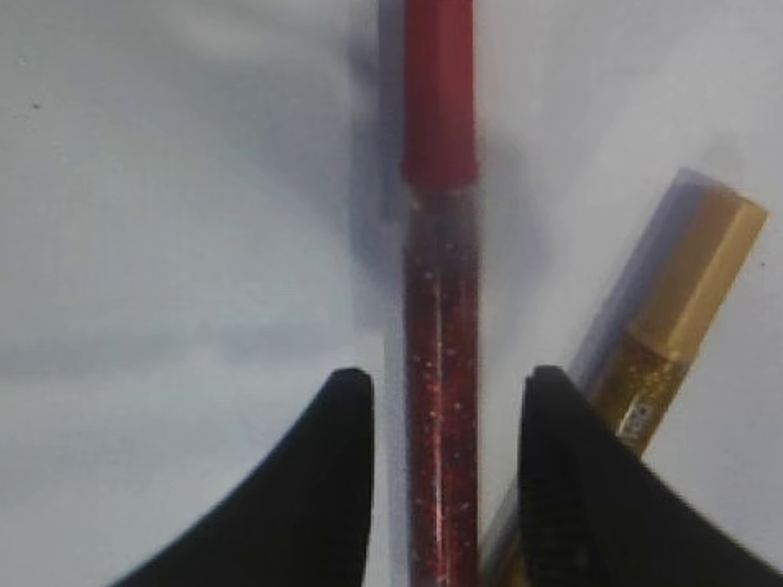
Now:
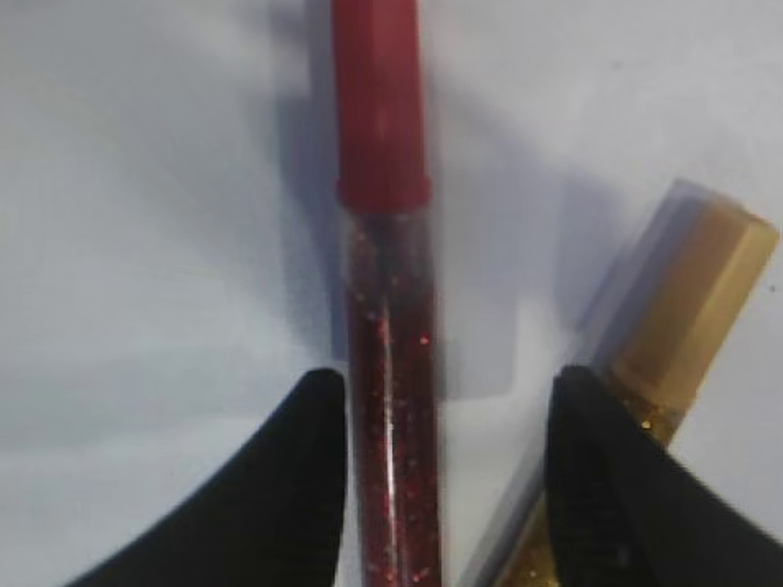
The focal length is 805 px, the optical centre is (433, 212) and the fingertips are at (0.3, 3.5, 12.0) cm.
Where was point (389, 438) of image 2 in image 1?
[439, 383]
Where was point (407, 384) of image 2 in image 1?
[456, 335]
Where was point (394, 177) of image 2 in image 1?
[450, 159]
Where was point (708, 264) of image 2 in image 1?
[706, 241]
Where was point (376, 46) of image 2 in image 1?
[440, 52]
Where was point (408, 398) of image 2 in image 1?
[457, 348]
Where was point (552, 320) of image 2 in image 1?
[577, 282]
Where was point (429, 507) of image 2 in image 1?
[471, 445]
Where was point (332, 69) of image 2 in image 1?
[402, 71]
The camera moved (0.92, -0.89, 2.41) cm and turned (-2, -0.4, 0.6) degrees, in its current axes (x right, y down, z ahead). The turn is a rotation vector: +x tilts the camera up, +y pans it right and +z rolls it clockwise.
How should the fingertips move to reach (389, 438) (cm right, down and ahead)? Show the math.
Match in image 1: (439, 383)
Lens distortion: small
With the camera's turn undone = (439, 383) rotated by (2, 0.4, -0.6) degrees = (446, 354)
Parallax in y = 354 − 438 = -84 px
Pixels from centre = 354 − 212 = 142 px
Depth = (focal length × move down − pixels from centre × move ahead) ÷ parallax = (805 × (-0.89) − 142 × 2.41) ÷ (-84) = (-716.45 − 342.22) ÷ (-84) = -1058.67 ÷ (-84) = 12.6 cm
Right of the camera = (x − centre x) × depth ÷ focal length = (389 − 433) × 12.6 ÷ 805 = -0.7 cm
Down from the camera = (y − centre y) × depth ÷ focal length = (438 − 212) × 12.6 ÷ 805 = 3.5 cm
Offset = (right, down, depth) − fingertips = (-0.7, 3.5, 12.6) − (0.3, 3.5, 12.0) = (-1.0, 0.0, 0.6) cm
Between the fingers? maybe
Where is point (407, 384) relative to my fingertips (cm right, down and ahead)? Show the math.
Match in image 1: (456, 335)
Lens distortion: small
With the camera's turn undone = (456, 335) rotated by (2, 0.4, -0.6) degrees = (463, 306)
Parallax in y = 306 − 384 = -78 px
Pixels from centre = 306 − 212 = 94 px
Depth = (focal length × move down − pixels from centre × move ahead) ÷ parallax = (805 × (-0.89) − 94 × 2.41) ÷ (-78) = (-716.45 − 226.54) ÷ (-78) = -942.99 ÷ (-78) = 12.1 cm
Right of the camera = (x − centre x) × depth ÷ focal length = (407 − 433) × 12.1 ÷ 805 = -0.4 cm
Down from the camera = (y − centre y) × depth ÷ focal length = (384 − 212) × 12.1 ÷ 805 = 2.6 cm
Offset = (right, down, depth) − fingertips = (-0.4, 2.6, 12.1) − (0.3, 3.5, 12.0) = (-0.7, -0.9, 0.1) cm
Between the fingers? yes
